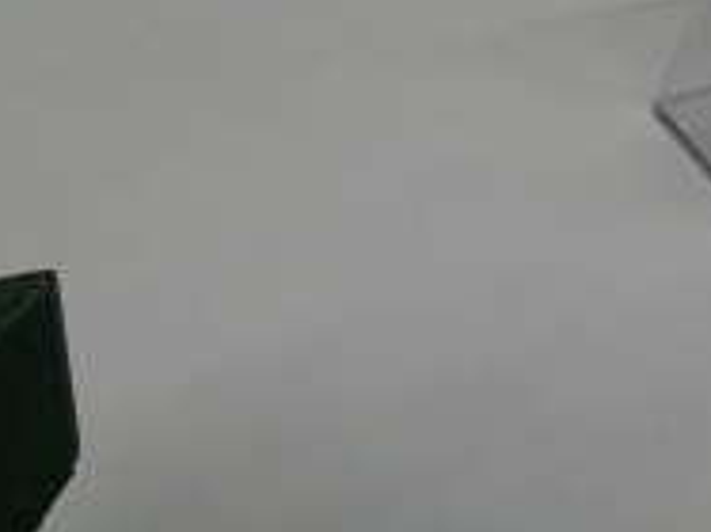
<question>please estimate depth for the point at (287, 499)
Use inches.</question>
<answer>6 in.</answer>
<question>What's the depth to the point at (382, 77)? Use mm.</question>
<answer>245 mm.</answer>
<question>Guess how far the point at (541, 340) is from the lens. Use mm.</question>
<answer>190 mm.</answer>
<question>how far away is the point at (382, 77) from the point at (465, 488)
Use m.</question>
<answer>0.13 m.</answer>
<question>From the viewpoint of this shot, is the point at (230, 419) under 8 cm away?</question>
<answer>No.</answer>
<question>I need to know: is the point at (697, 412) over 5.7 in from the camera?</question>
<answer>Yes.</answer>
